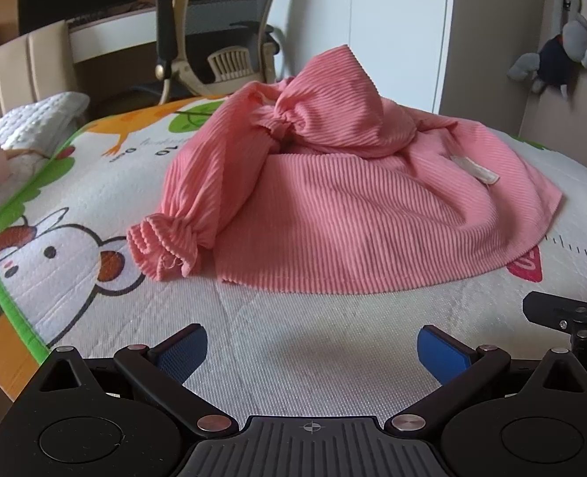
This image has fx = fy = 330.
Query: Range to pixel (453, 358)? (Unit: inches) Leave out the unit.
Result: 3.9
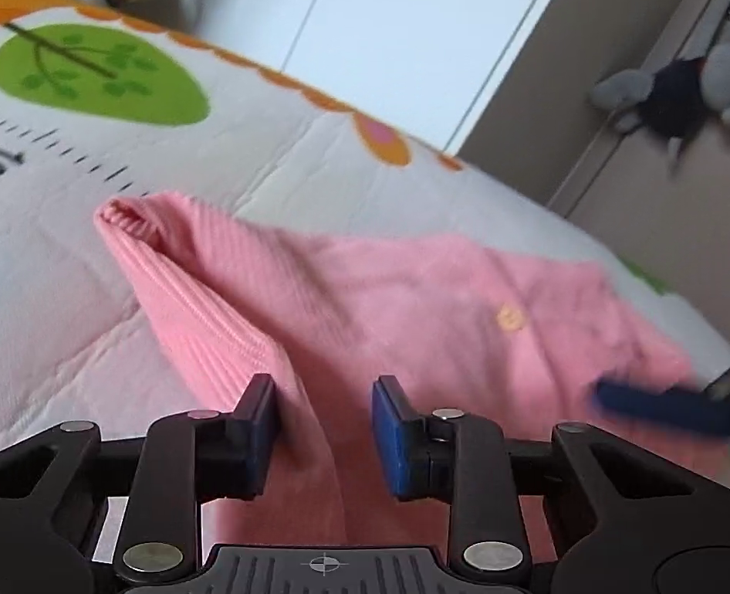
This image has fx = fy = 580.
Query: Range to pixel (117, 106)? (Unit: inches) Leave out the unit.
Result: 12.9
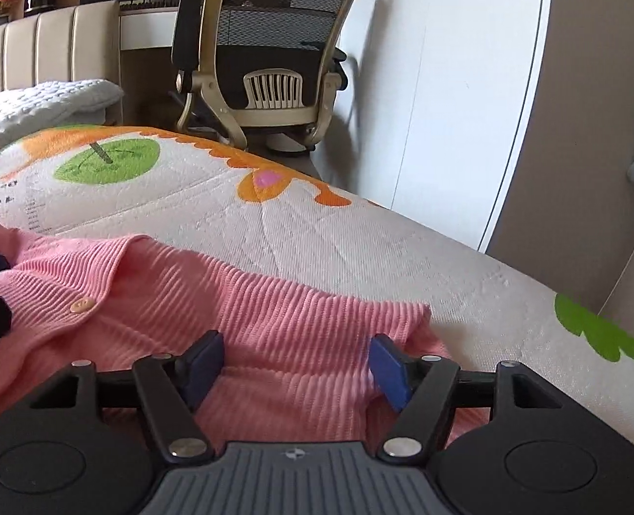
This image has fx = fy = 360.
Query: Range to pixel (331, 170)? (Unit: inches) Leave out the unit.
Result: 61.2
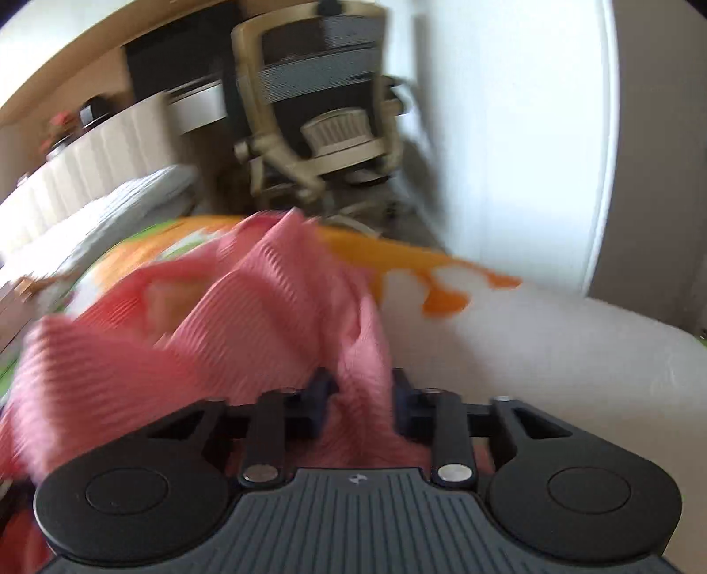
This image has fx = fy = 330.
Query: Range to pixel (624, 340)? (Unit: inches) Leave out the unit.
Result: 6.5
